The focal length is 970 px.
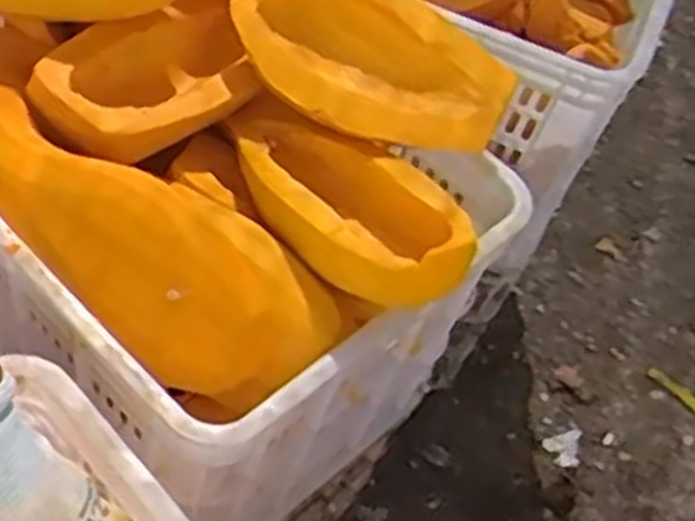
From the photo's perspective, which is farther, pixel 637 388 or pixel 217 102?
pixel 637 388

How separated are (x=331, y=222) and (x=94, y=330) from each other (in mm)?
177

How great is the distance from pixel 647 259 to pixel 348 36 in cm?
84.5

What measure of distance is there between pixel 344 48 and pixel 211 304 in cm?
28.1

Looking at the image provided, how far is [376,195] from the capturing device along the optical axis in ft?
2.437

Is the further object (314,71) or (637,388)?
(637,388)

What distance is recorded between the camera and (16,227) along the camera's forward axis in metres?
0.679

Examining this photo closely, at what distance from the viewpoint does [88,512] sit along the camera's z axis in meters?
0.362

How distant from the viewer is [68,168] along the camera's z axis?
686mm

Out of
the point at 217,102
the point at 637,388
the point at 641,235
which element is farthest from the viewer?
the point at 641,235

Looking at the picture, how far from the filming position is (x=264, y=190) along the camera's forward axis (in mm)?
721

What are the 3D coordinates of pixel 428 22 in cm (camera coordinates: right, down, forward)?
(6.2, -18.9, 78.9)

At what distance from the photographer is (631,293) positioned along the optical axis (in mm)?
1470

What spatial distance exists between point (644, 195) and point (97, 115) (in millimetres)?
1082

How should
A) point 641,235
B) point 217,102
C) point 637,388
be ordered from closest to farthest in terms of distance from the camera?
point 217,102 → point 637,388 → point 641,235

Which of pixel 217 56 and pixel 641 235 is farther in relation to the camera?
pixel 641 235

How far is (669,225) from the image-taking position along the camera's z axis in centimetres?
157.6

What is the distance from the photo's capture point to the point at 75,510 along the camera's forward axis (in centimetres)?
35.9

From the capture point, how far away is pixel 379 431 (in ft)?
3.205

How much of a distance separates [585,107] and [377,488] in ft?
1.815

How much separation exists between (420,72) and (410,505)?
625mm

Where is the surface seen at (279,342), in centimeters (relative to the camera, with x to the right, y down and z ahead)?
(-4.7, 5.5, 65.7)

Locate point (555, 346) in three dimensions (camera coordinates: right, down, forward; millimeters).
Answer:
(275, 116, 1425)
